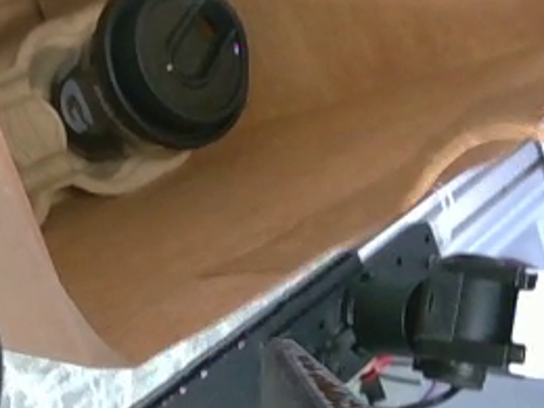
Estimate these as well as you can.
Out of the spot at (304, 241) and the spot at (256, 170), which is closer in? the spot at (304, 241)
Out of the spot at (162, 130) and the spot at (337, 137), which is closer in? the spot at (337, 137)
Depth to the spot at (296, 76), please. approximately 46.3 cm
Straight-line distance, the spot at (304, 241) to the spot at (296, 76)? approximately 25.7 cm
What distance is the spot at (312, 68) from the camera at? approximately 45.3 cm
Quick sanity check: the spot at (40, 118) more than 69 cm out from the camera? no
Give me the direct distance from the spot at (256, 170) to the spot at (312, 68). approximately 11.7 cm
